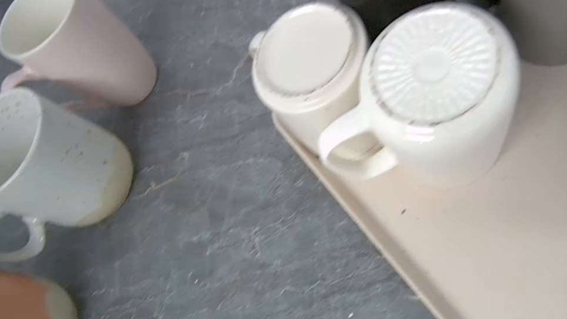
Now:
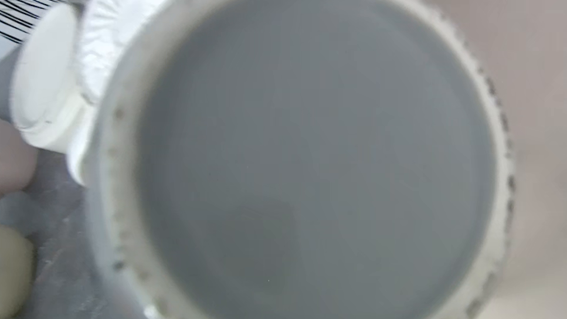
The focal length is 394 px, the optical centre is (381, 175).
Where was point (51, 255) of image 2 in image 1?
[159, 180]
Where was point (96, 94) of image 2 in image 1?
[394, 109]
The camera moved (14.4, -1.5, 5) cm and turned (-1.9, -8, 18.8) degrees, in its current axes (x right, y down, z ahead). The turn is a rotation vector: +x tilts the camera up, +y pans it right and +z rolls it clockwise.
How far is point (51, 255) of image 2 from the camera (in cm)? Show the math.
Same point in image 1: (159, 180)
Lens distortion: small
Without the rotation = (159, 180) rotated by (1.9, 8, -18.8) degrees = (236, 225)
Disparity in x = 236 − 51 = 185 px
Pixels from centre = 236 − 381 = -145 px
Depth = (focal length × move right − pixels from centre × move ahead) ÷ disparity = (394 × 14.4 − (-145) × 5) ÷ 185 = (5673.6 − (-725)) ÷ 185 = 6398.6 ÷ 185 = 34.6 cm
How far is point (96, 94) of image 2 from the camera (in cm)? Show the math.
Same point in image 1: (394, 109)
Lens distortion: small
Without the rotation = (394, 109) rotated by (1.9, 8, -18.8) degrees = (424, 85)
Disparity in x = 424 − 96 = 328 px
Pixels from centre = 424 − 381 = 43 px
Depth = (focal length × move right − pixels from centre × move ahead) ÷ disparity = (394 × 14.4 − 43 × 5) ÷ 328 = (5673.6 − 215) ÷ 328 = 5458.6 ÷ 328 = 16.6 cm
